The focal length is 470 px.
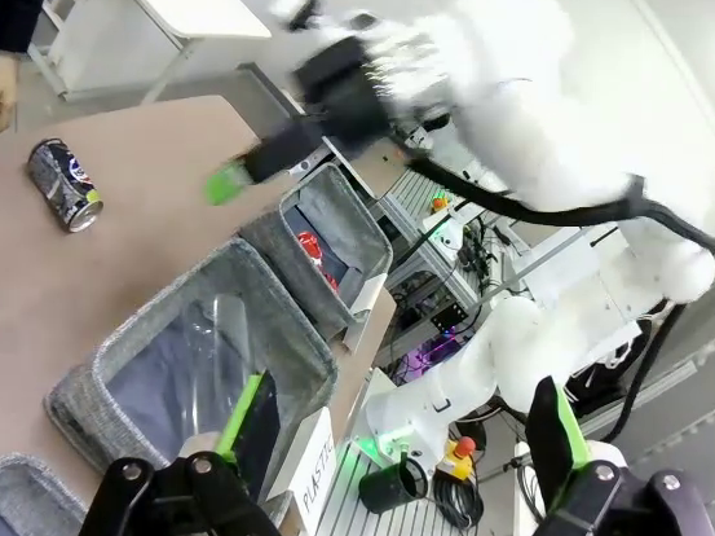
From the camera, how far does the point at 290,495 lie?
41.6cm

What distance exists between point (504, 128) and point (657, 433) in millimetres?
3000

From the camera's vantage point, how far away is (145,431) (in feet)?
1.378

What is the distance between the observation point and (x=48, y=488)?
24.5cm

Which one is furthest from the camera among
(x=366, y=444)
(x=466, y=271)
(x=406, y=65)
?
(x=466, y=271)

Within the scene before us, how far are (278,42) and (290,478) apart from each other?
3.442m

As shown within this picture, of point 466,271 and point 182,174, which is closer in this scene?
point 182,174

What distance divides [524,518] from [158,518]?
1.057 metres

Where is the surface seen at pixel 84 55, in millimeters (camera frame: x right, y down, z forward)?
(-1211, -940, 1681)

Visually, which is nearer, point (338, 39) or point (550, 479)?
point (550, 479)

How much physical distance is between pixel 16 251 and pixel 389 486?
2.293 feet

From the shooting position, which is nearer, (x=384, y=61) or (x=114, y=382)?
(x=384, y=61)

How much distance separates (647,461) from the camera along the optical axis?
93.87 inches

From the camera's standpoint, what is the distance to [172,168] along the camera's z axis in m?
0.695

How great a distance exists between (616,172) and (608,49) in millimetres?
2878

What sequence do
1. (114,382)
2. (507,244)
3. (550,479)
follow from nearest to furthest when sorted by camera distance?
(550,479) → (114,382) → (507,244)

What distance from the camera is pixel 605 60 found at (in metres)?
2.546

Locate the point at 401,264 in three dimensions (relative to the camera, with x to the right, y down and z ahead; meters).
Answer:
(0.189, -0.014, 2.020)

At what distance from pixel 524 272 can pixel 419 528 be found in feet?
4.362

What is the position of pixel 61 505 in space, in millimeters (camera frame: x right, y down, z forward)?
(-210, 165, 253)

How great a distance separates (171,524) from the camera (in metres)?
0.096

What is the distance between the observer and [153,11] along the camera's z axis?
0.955 metres

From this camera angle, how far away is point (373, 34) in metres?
0.364
